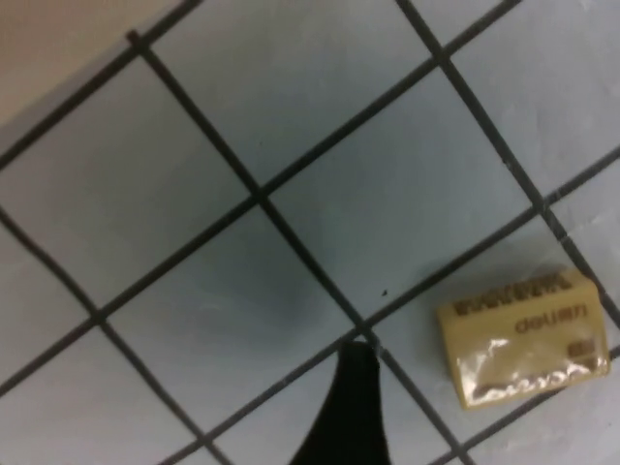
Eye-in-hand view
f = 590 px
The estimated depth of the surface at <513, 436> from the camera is 0.184 meters.
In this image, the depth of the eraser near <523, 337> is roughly 0.160 meters.
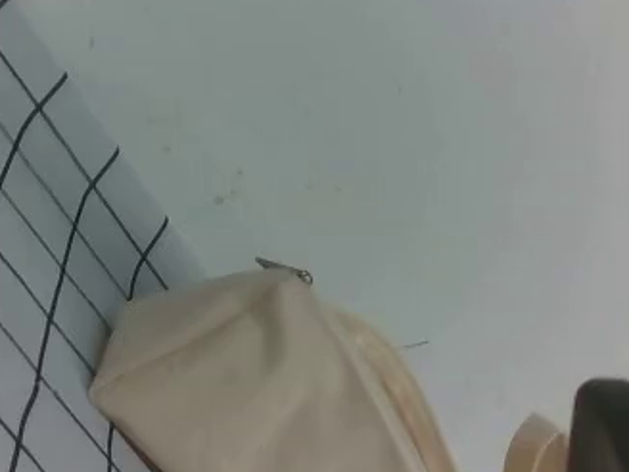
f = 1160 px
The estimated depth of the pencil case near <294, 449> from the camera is 0.453 meters.
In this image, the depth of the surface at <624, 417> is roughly 0.105 meters.
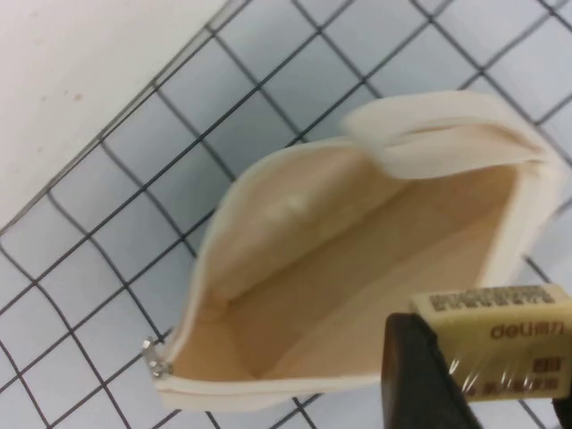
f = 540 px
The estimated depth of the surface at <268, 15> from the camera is 0.320 meters.
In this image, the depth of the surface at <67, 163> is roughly 0.328 meters.
